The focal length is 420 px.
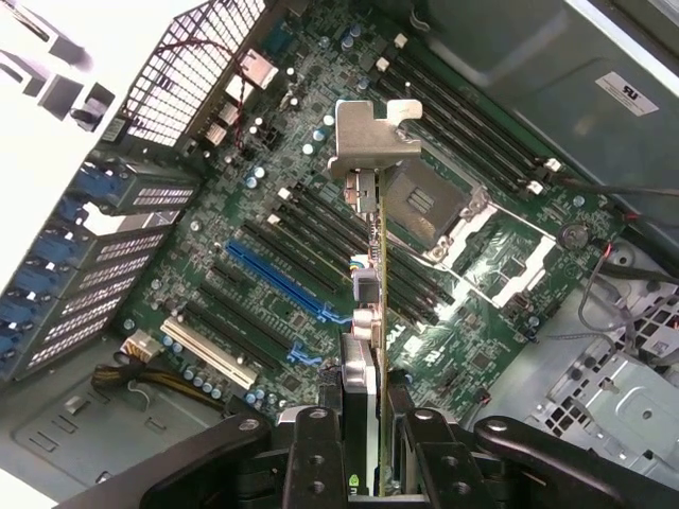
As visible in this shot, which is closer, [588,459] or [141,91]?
[588,459]

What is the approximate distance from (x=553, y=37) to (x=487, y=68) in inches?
2.99

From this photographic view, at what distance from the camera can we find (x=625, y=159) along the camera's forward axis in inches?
10.37

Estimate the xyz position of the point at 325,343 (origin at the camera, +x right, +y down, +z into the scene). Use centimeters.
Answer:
(-1.1, 6.8, 34.1)

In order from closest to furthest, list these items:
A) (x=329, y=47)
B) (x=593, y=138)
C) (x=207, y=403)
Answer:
1. (x=593, y=138)
2. (x=329, y=47)
3. (x=207, y=403)

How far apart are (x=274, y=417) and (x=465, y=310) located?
182 mm

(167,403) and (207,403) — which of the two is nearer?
(167,403)

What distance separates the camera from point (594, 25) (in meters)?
0.168

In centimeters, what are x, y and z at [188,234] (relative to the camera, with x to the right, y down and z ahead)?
(-11.9, -2.0, 33.0)

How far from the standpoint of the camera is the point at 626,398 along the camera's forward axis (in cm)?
26.2

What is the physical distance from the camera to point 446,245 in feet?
1.064

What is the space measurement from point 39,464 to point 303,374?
182mm

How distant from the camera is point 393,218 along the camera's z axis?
0.325m

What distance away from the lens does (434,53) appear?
0.308 meters

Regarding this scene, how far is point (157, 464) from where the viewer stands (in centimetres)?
8.5

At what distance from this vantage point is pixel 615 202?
320 millimetres

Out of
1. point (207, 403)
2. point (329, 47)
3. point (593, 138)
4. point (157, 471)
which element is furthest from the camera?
point (207, 403)

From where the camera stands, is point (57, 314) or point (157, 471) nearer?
point (157, 471)

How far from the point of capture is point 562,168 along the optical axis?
31.4 centimetres

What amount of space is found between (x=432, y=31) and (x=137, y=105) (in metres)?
0.203

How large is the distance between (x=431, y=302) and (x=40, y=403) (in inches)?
10.69

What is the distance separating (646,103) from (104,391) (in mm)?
367

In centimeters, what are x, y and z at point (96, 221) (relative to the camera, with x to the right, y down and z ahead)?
(-13.0, -2.1, 22.2)
